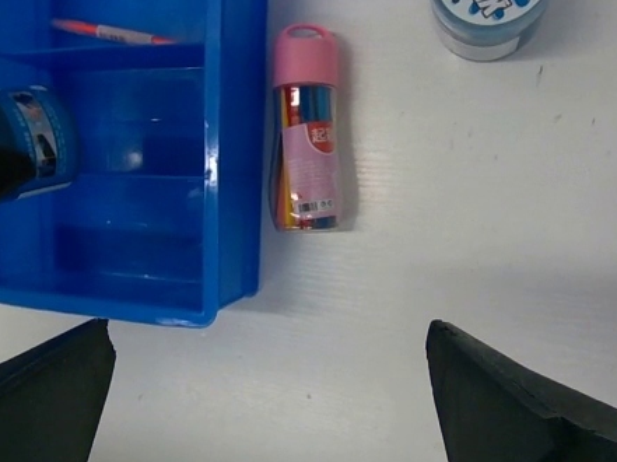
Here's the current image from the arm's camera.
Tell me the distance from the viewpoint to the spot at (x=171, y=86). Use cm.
Somewhere near 41.1 centimetres.
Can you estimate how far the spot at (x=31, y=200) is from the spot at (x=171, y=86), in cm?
About 14.2 centimetres, straight-line.
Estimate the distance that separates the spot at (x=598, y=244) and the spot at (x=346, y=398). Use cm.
About 19.5 centimetres apart.
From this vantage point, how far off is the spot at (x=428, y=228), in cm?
Somewhere near 37.1 centimetres.
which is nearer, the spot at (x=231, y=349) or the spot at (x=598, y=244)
The spot at (x=598, y=244) is nearer the lens.
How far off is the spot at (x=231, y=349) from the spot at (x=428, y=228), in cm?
About 17.3 centimetres apart.
